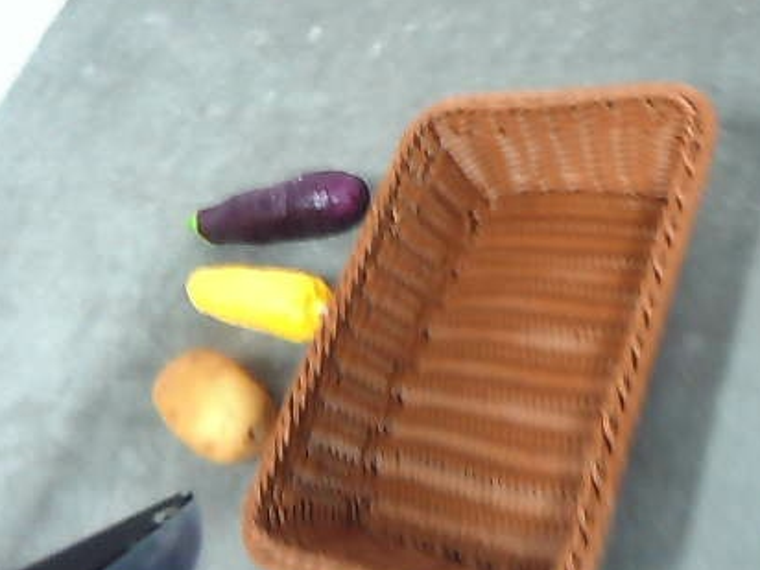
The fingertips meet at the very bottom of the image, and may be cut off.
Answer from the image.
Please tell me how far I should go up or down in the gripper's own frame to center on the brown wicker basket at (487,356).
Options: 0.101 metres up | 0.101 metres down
0.101 metres down
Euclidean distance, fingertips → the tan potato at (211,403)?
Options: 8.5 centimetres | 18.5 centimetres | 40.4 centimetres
40.4 centimetres
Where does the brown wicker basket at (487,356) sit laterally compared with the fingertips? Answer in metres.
0.010 metres left
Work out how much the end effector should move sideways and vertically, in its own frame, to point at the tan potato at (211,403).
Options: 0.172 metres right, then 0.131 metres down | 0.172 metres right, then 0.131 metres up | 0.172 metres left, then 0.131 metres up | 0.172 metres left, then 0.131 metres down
0.172 metres left, then 0.131 metres down
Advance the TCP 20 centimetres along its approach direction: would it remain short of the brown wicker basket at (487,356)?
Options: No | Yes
Yes
